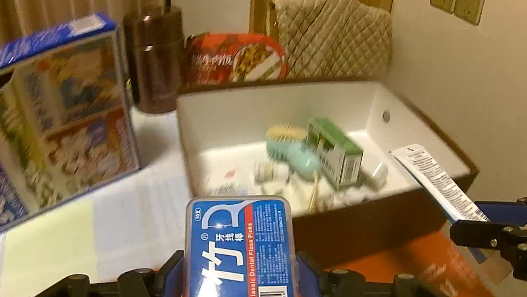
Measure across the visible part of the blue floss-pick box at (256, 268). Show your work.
True span: about 4.9 cm
Endpoints: (186, 268), (296, 268)
Apparent span = 296 - 186 = 110 px
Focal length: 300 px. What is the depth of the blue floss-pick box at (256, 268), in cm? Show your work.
Depth = focal length * true span / apparent span = 300 * 4.9 / 110 = 13.4 cm
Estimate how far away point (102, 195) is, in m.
0.402
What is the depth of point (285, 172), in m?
0.412
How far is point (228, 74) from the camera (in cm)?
57.8
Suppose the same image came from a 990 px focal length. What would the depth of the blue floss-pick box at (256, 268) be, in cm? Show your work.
Depth = focal length * true span / apparent span = 990 * 4.9 / 110 = 44.1 cm
